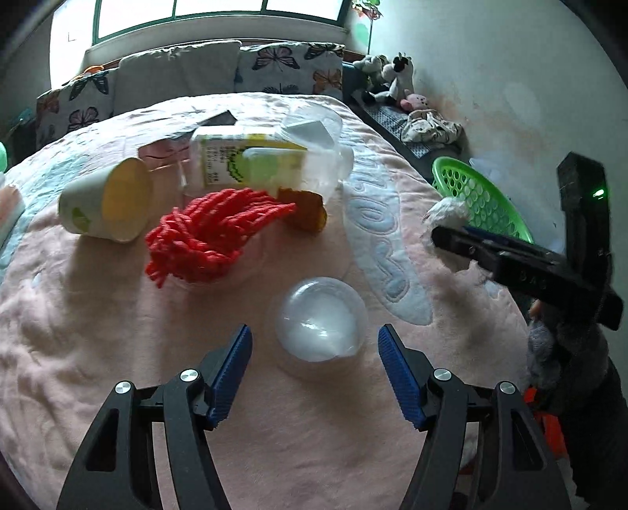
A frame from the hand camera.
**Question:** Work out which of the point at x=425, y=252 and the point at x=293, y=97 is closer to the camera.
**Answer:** the point at x=425, y=252

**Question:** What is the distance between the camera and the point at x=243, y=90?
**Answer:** roughly 83.9 cm

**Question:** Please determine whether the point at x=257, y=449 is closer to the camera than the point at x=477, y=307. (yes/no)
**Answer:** yes

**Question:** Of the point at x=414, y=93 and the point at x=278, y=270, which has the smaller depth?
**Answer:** the point at x=278, y=270

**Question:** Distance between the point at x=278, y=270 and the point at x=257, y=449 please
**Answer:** roughly 12.5 cm

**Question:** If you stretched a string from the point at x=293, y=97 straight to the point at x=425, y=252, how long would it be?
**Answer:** roughly 46.7 cm

